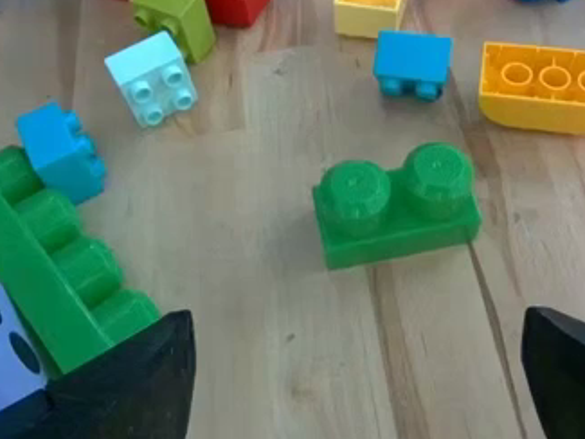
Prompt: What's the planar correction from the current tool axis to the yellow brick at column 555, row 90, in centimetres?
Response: 9.0 cm to the right; 3.0 cm up

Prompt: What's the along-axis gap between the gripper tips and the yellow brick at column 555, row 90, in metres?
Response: 0.162 m

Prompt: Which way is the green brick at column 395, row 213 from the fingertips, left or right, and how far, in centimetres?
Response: 1.9 cm to the right

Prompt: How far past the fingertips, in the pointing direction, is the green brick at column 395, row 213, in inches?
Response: 4.8 in

